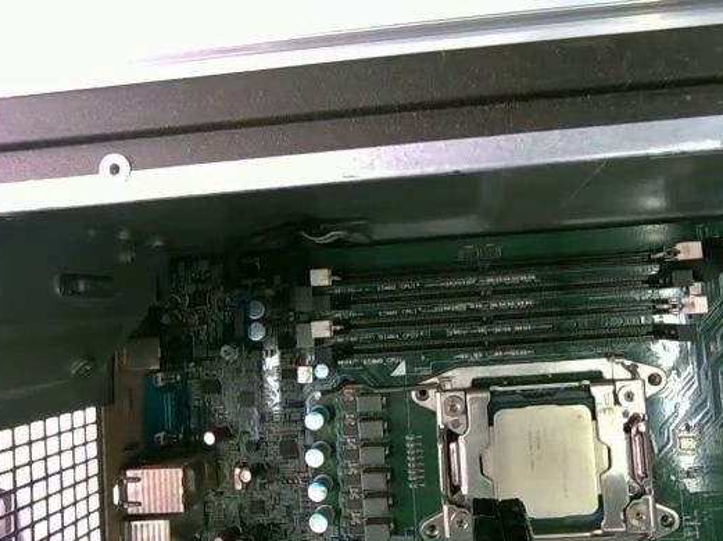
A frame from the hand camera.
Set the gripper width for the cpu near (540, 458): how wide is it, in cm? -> 4.5
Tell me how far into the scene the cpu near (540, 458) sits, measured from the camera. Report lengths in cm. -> 21.4
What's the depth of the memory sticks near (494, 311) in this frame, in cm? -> 22.6
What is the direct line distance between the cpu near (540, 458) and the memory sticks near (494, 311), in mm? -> 60
